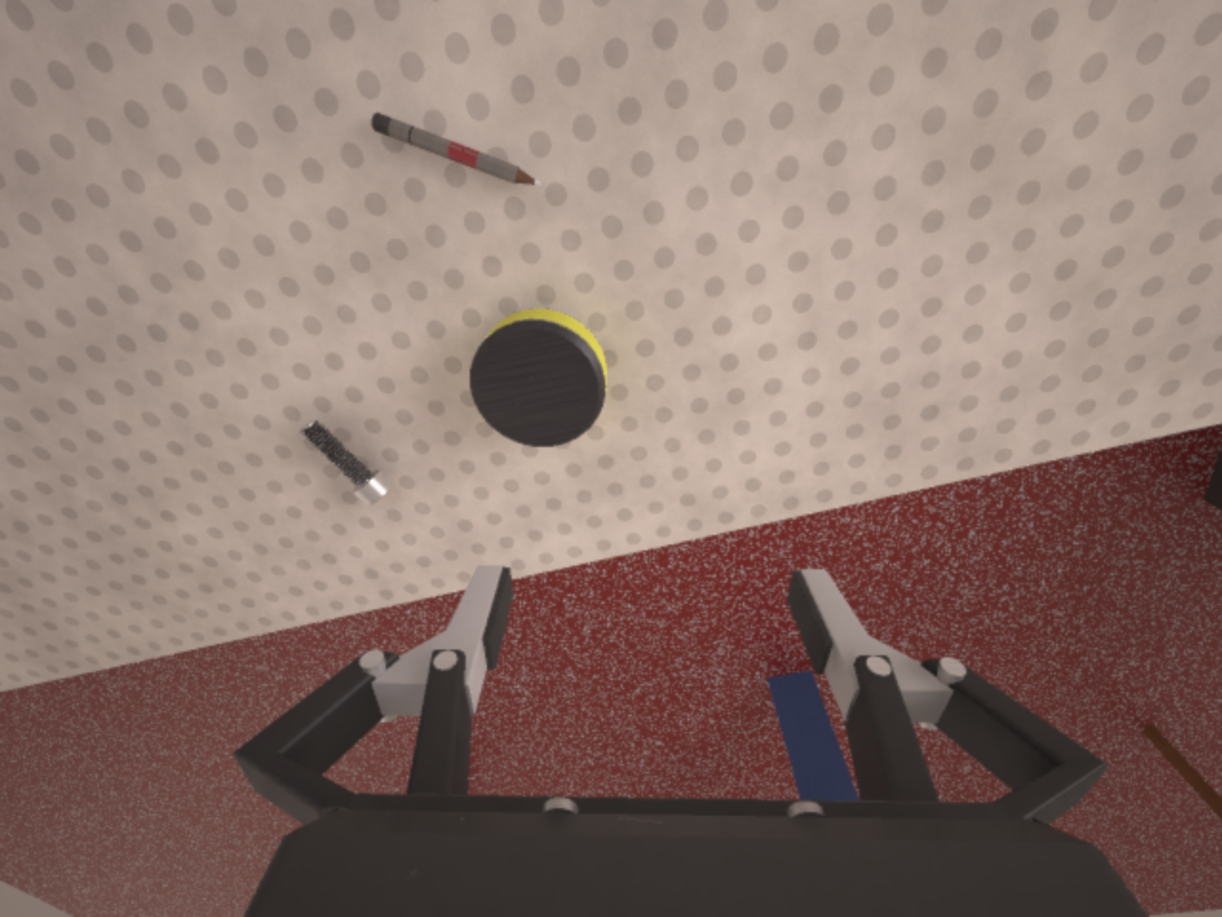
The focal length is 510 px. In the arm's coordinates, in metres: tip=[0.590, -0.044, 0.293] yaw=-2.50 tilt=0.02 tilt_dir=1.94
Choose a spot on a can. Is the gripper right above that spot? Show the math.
Can: at (539, 379)
Where the gripper would land: (633, 331)
Offset right in the picture ≈ -0.058 m
Offset up in the picture ≈ -0.021 m
Picture right, in the arm's axes = (cos(yaw), sin(yaw)) = (cos(-2.50), sin(-2.50)) = (-0.801, -0.598)
Picture up, in the arm's axes = (-sin(yaw), cos(yaw)) = (0.598, -0.801)
Move = offset right × picture right + offset up × picture up = -0.058 × (-0.801, -0.598) + (-0.021) × (0.598, -0.801) = (0.034, 0.052) m
Goal = tip + move = (0.590, -0.044) + (0.034, 0.052) = (0.624, 0.008) m
Distance to move = √(0.034² + 0.052²) = 0.062 m
Lined up (within 0.02 m)? 0.062 ≥ 0.02, so no
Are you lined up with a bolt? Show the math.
Bolt: at (350, 465)
Where the gripper would land: (633, 331)
Offset right in the picture ≈ -0.200 m
Offset up in the picture ≈ -0.095 m
Picture right, in the arm's axes = (cos(yaw), sin(yaw)) = (cos(-2.50), sin(-2.50)) = (-0.801, -0.598)
Picture up, in the arm's axes = (-sin(yaw), cos(yaw)) = (0.598, -0.801)
Move = offset right × picture right + offset up × picture up = -0.200 × (-0.801, -0.598) + (-0.095) × (0.598, -0.801) = (0.103, 0.196) m
Goal = tip + move = (0.590, -0.044) + (0.103, 0.196) = (0.693, 0.152) m
Distance to move = √(0.103² + 0.196²) = 0.221 m
Lined up (within 0.02 m)? 0.221 ≥ 0.02, so no
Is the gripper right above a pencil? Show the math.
Pencil: at (449, 149)
Where the gripper would land: (633, 331)
Offset right in the picture ≈ -0.102 m
Offset up in the picture ≈ 0.099 m
Picture right, in the arm's axes = (cos(yaw), sin(yaw)) = (cos(-2.50), sin(-2.50)) = (-0.801, -0.598)
Picture up, in the arm's axes = (-sin(yaw), cos(yaw)) = (0.598, -0.801)
Move = offset right × picture right + offset up × picture up = -0.102 × (-0.801, -0.598) + 0.099 × (0.598, -0.801) = (0.141, -0.018) m
Goal = tip + move = (0.590, -0.044) + (0.141, -0.018) = (0.731, -0.062) m
Distance to move = √(0.141² + (-0.018)²) = 0.142 m
Lined up (within 0.02 m)? 0.142 ≥ 0.02, so no
